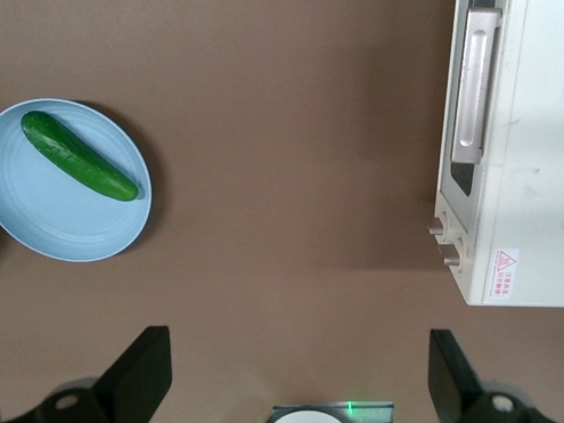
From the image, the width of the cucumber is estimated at four centimetres.
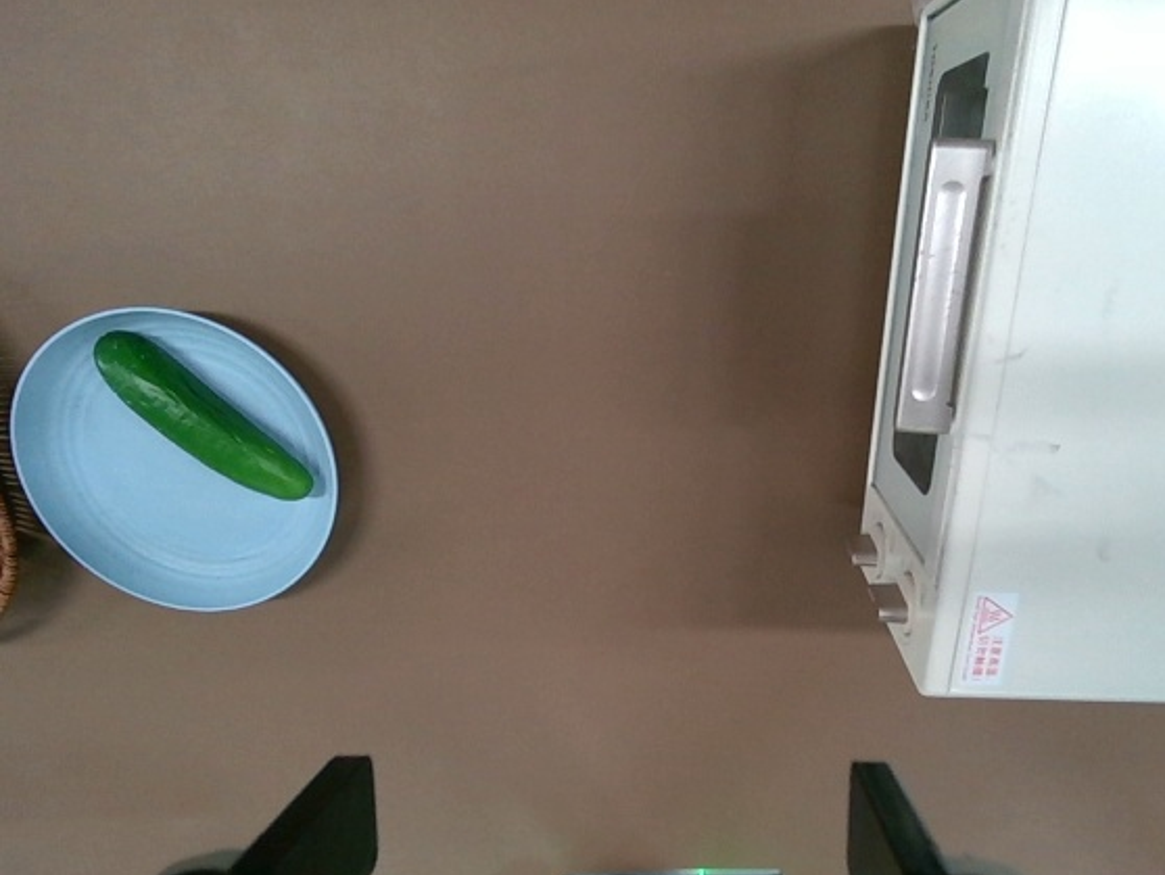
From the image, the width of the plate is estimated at twenty-three centimetres.
